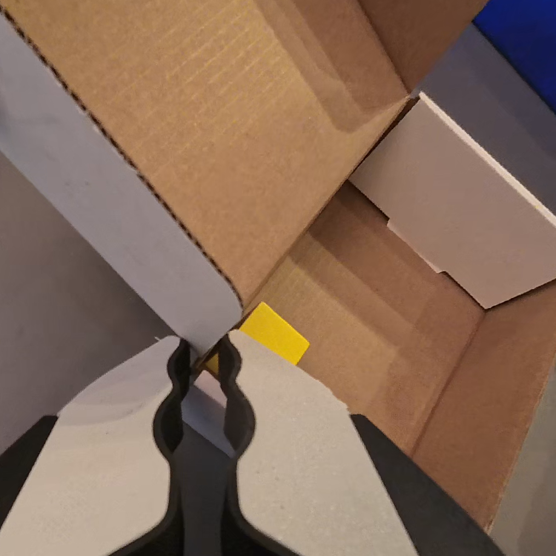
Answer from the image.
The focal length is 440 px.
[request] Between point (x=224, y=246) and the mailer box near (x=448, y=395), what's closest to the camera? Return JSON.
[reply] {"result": "point (x=224, y=246)"}
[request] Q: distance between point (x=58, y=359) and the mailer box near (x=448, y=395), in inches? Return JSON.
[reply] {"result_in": 6.9}
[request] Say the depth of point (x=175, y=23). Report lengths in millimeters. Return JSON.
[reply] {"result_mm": 138}
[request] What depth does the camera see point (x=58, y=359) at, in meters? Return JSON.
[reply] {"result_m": 0.152}
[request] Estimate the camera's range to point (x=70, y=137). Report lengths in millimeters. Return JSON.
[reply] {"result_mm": 90}
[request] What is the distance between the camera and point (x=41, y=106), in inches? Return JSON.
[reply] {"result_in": 3.5}
